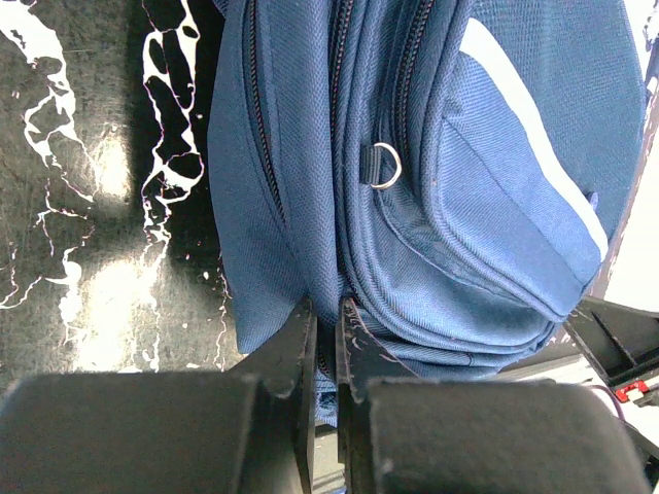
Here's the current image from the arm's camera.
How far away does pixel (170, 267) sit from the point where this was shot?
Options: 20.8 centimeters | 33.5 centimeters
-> 20.8 centimeters
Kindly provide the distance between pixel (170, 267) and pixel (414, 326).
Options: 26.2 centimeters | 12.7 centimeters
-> 12.7 centimeters
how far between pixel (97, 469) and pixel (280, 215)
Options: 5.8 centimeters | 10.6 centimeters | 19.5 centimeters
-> 10.6 centimeters
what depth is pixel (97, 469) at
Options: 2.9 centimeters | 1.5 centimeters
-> 2.9 centimeters
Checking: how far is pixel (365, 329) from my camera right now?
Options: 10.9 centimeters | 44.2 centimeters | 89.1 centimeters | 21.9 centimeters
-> 10.9 centimeters
